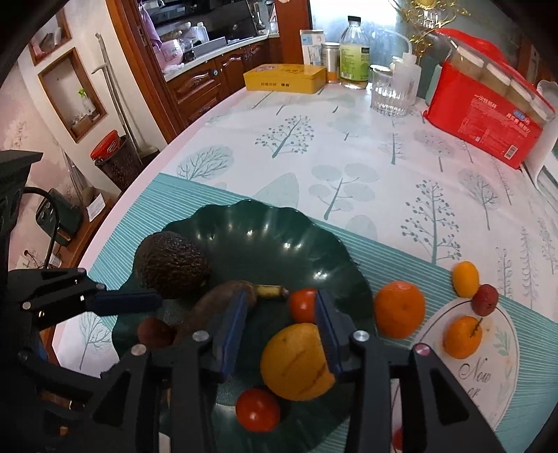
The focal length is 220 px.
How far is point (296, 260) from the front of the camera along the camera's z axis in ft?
0.611

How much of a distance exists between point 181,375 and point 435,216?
0.903 ft

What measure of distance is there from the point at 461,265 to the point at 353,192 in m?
0.146

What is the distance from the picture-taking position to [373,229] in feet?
0.679

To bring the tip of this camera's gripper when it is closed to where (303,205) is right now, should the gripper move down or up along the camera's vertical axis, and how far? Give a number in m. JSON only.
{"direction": "up", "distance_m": 0.074}

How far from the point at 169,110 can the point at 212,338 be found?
1.215m

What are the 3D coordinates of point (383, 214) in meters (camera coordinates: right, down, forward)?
(0.114, -0.028, 0.214)

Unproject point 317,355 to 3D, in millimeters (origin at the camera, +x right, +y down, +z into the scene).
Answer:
(22, 68, 109)

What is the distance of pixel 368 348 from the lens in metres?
0.069

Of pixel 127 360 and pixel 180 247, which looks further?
pixel 180 247

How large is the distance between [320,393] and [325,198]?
7.55 inches

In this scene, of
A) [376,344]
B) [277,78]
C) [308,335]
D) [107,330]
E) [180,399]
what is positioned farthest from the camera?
[277,78]

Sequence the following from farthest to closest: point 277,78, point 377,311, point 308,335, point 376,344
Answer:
1. point 277,78
2. point 377,311
3. point 308,335
4. point 376,344

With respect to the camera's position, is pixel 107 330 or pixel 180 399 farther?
pixel 107 330

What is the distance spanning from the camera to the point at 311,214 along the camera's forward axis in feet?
0.733

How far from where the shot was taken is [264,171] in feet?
0.873

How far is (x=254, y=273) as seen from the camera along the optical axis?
0.623 feet

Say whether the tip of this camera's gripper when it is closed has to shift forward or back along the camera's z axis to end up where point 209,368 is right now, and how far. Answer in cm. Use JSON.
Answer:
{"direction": "back", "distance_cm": 6.4}

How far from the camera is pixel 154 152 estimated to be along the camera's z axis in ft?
3.766

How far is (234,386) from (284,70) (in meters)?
0.571

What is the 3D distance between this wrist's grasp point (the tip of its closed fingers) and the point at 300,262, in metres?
0.060

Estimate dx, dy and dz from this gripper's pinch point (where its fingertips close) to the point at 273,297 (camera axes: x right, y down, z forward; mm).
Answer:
(-6, 10, 40)

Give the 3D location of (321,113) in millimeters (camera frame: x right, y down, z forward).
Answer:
(76, -229, 333)

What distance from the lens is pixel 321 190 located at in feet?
0.785

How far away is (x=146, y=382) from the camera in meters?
0.053

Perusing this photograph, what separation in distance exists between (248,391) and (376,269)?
0.153m
